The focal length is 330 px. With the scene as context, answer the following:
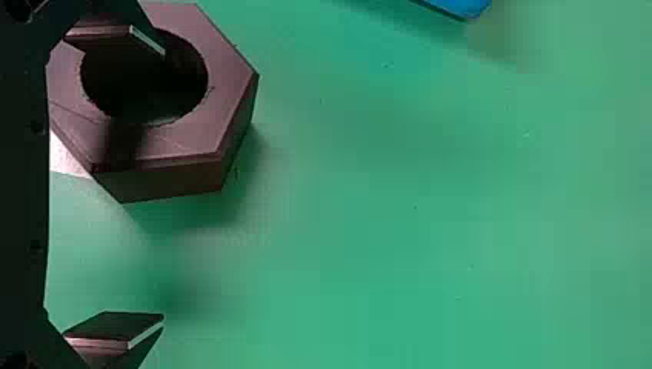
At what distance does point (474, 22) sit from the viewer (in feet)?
1.00

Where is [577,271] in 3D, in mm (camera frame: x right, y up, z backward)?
(189, -64, -249)

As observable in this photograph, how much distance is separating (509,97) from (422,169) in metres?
0.12

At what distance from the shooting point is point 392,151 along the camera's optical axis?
0.24m

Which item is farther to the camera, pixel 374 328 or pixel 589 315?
pixel 589 315

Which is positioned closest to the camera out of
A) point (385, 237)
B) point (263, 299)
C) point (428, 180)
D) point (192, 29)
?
point (192, 29)

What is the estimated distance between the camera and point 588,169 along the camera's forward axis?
0.939ft

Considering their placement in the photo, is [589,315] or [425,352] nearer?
[425,352]

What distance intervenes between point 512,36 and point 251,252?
0.31 metres

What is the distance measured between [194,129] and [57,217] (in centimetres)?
9.4

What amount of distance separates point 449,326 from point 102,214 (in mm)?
214

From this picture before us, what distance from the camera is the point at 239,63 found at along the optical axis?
0.546 feet

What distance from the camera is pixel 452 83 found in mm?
273

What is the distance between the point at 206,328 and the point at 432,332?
133mm

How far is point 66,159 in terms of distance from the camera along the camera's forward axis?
0.602 ft

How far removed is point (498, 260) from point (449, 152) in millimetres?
85

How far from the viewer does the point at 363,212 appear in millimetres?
216

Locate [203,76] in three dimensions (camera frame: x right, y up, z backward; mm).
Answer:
(-65, 59, -173)

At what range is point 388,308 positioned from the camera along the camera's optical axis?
20.1 cm

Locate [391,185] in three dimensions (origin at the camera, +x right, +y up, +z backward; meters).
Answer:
(0.044, 0.002, -0.228)

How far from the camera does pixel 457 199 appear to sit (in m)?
0.24

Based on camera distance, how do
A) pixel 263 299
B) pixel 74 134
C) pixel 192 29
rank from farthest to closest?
1. pixel 263 299
2. pixel 192 29
3. pixel 74 134

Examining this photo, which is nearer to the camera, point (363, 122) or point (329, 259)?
point (329, 259)
